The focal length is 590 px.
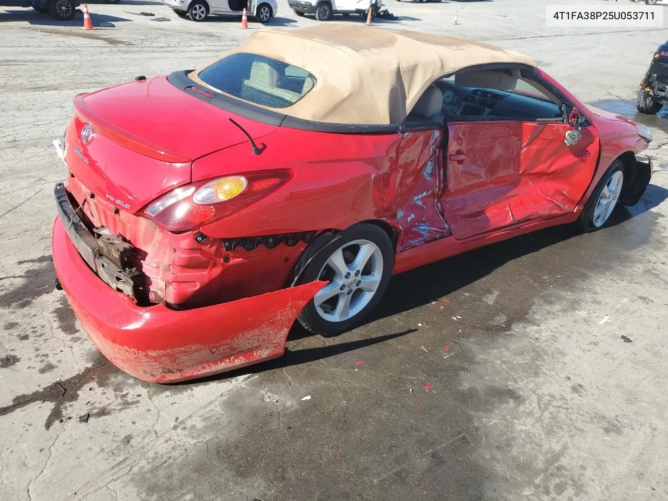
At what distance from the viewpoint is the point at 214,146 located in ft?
9.75

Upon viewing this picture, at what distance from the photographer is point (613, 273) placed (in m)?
5.00

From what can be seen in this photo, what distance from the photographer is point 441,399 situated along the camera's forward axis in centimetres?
331

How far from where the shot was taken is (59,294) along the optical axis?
3.95 meters

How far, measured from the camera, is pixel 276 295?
10.1 feet

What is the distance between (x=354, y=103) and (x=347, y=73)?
0.69ft

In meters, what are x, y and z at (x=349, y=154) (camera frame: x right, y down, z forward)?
(0.09, -0.54, 3.35)

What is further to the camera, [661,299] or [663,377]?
[661,299]

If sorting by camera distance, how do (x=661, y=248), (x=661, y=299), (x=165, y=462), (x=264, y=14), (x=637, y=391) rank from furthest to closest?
(x=264, y=14)
(x=661, y=248)
(x=661, y=299)
(x=637, y=391)
(x=165, y=462)

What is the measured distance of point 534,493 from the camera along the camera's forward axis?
278cm

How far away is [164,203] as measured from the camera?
9.27ft

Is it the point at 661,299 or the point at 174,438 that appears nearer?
the point at 174,438

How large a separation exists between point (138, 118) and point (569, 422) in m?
2.89

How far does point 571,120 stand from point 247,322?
3.31 meters

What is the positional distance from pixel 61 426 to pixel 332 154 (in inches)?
77.3

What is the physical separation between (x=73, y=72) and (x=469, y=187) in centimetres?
830

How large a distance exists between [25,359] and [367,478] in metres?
2.02

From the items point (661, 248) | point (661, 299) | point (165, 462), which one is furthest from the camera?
point (661, 248)

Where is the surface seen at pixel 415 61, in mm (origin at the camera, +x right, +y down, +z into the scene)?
(533, -1239, 3873)

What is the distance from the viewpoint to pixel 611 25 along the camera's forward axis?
2838 centimetres

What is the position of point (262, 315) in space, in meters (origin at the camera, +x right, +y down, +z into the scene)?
(-0.37, 0.34, 3.06)

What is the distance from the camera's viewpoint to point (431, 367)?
141 inches
